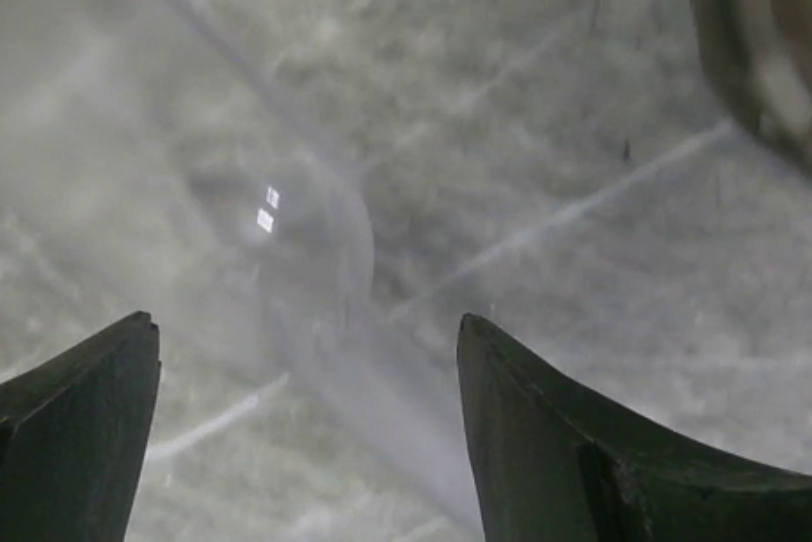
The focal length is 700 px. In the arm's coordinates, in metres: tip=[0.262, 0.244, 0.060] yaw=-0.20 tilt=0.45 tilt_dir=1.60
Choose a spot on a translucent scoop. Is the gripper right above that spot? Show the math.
Translucent scoop: at (63, 73)
Going straight down, the gripper lands at: (332, 239)
Gap right in the image ~ -0.068 m
Gap up in the image ~ 0.044 m
Image right, in the arm's axes = (cos(yaw), sin(yaw)) = (cos(-0.20), sin(-0.20)) = (0.980, -0.199)
Image up, in the arm's axes = (-sin(yaw), cos(yaw)) = (0.199, 0.980)
Move = gap right * image right + gap up * image up = -0.068 * (0.980, -0.199) + 0.044 * (0.199, 0.980) = (-0.058, 0.057) m
New position = tip + move = (0.262, 0.244) + (-0.058, 0.057) = (0.204, 0.301) m
Length of the move = sqrt((-0.058)**2 + 0.057**2) = 0.081 m
Lined up (within 0.02 m)? 0.081 >= 0.02, so no
